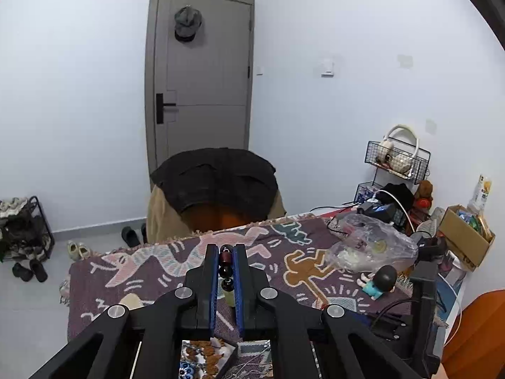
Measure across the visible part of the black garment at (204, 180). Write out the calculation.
True size: about 50.0 cm
Edges: (150, 176), (277, 187)
Size in pixels = sqrt((277 - 150)^2 + (187 - 176)^2) = 127 px
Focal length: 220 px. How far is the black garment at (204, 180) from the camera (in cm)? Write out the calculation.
Depth = focal length * true size / size in pixels = 220 * 50.0 / 127 = 86.6 cm
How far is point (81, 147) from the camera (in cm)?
137.7
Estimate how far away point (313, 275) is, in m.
0.49
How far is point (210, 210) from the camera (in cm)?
82.8
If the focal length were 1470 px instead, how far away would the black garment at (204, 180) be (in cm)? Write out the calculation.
Depth = focal length * true size / size in pixels = 1470 * 50.0 / 127 = 578.7 cm
